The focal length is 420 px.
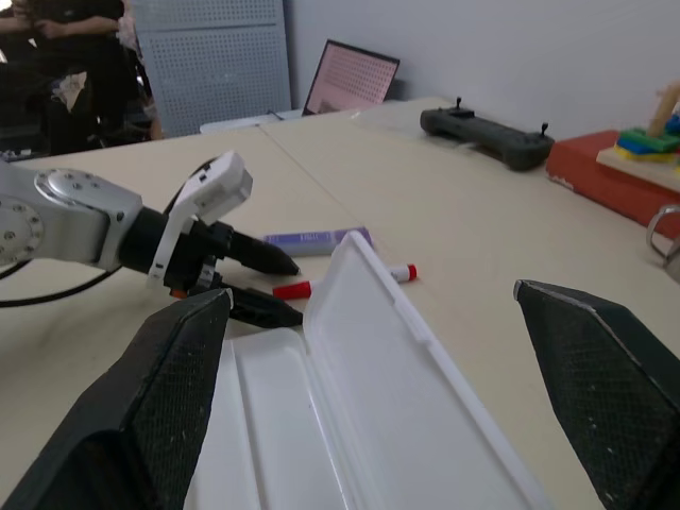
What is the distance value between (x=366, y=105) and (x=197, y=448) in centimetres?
104.5

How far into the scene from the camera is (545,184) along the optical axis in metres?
0.552

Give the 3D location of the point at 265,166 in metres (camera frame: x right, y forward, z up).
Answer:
(-0.105, 0.609, 0.133)

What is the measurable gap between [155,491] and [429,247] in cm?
39.0

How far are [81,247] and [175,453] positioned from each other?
10.78 inches

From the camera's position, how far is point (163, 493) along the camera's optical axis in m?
0.062

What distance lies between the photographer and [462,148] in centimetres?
66.0

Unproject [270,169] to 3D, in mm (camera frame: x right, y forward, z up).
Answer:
(-95, 598, 125)

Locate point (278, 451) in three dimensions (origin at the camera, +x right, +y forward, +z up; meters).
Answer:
(-0.033, 0.239, -0.112)

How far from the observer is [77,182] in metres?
0.289

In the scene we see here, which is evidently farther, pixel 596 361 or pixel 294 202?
pixel 294 202

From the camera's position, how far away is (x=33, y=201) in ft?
0.855

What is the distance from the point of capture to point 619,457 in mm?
66

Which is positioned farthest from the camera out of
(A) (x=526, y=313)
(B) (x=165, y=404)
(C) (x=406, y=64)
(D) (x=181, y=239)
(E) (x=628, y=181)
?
(C) (x=406, y=64)

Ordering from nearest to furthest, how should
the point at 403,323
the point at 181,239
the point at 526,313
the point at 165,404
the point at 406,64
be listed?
the point at 165,404 → the point at 526,313 → the point at 403,323 → the point at 181,239 → the point at 406,64

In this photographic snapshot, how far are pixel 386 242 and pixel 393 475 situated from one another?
263 mm

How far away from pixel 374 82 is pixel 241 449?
95.8 cm

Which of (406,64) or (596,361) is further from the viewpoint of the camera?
(406,64)

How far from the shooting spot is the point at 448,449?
6.87 inches

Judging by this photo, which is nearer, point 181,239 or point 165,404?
point 165,404

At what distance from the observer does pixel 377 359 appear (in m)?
0.228

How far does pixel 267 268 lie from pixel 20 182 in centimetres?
18.8

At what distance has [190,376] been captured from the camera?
0.245ft
